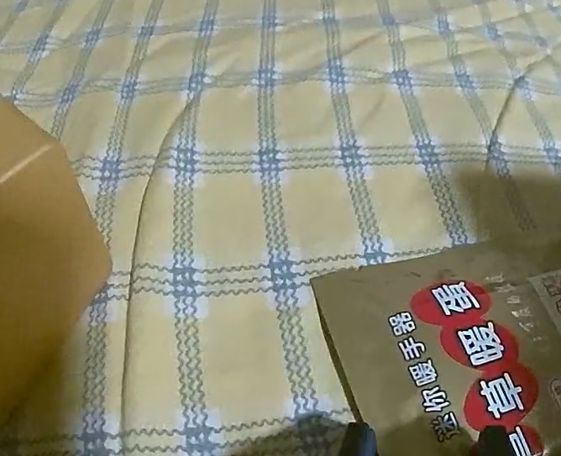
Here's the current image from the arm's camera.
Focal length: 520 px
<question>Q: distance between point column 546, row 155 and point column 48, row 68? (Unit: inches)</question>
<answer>8.7 in</answer>
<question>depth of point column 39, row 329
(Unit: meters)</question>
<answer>0.124 m</answer>
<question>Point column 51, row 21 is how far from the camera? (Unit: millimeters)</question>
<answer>239 mm</answer>
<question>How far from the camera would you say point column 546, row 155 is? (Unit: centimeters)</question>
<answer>19.0 cm</answer>
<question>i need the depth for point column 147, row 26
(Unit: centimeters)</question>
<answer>23.1 cm</answer>
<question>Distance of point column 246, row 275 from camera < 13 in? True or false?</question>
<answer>true</answer>
